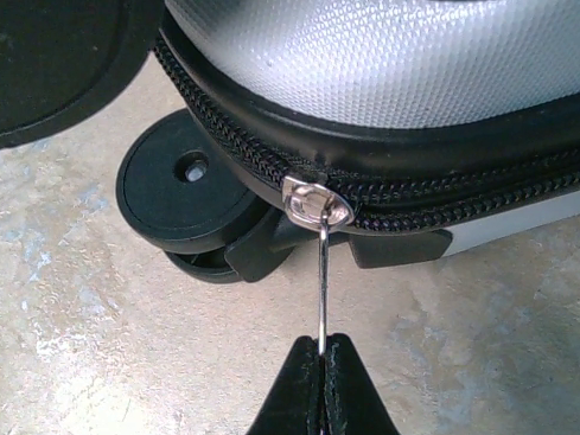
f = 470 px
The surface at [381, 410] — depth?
6.5 cm
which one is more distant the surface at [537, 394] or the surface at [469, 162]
the surface at [537, 394]
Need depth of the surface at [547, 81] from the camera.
7.0 cm
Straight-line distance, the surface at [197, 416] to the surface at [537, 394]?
12.5 cm
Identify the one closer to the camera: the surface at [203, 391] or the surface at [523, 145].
the surface at [523, 145]
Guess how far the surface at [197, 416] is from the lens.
17.9 cm
